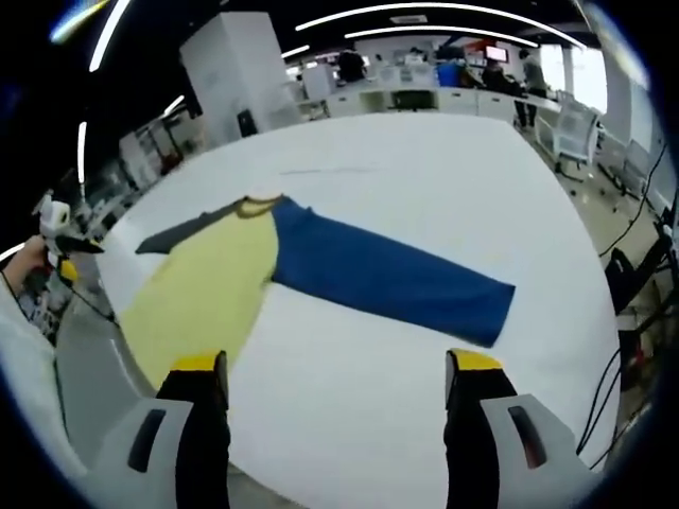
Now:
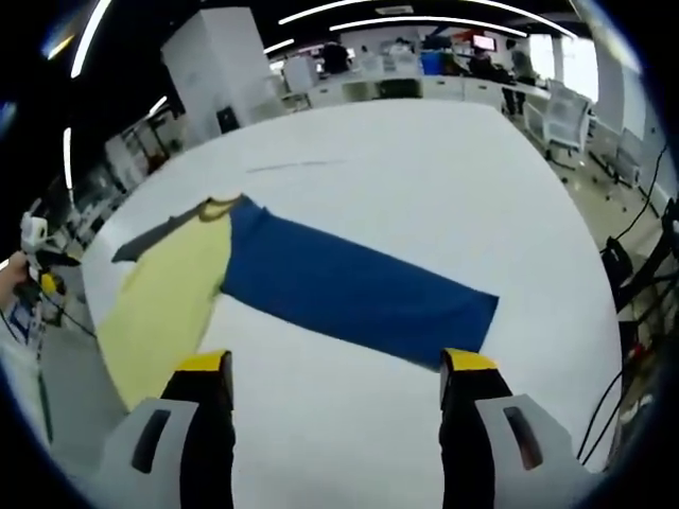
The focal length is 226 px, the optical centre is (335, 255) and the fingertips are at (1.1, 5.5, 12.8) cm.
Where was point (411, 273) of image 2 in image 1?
[442, 266]
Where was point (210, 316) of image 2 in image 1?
[261, 302]
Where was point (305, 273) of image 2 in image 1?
[354, 264]
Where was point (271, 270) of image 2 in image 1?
[322, 262]
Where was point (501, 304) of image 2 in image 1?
[517, 292]
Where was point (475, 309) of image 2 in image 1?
[495, 297]
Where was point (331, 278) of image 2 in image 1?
[378, 269]
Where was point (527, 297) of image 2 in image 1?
[538, 288]
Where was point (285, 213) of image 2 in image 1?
[327, 213]
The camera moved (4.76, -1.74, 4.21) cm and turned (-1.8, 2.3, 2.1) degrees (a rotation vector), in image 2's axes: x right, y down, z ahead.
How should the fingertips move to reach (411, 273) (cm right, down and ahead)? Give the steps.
Same point in image 1: (442, 266)
Lens distortion: too large to triangulate
Depth ~ 22.1 cm
Right of the camera ~ 7.7 cm
Down from the camera ~ 1.8 cm
Offset = (right, down, depth) - fingertips = (7.7, 1.8, 22.1) - (1.1, 5.5, 12.8) = (6.6, -3.7, 9.3) cm
Would closing now pinch that exact spot? no
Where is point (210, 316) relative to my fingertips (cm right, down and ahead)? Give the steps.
Same point in image 1: (261, 302)
Lens distortion: too large to triangulate
Depth ~ 24.4 cm
Right of the camera ~ -15.6 cm
Down from the camera ~ 7.7 cm
Offset = (right, down, depth) - fingertips = (-15.6, 7.7, 24.4) - (1.1, 5.5, 12.8) = (-16.7, 2.2, 11.6) cm
Would closing now pinch that exact spot? no
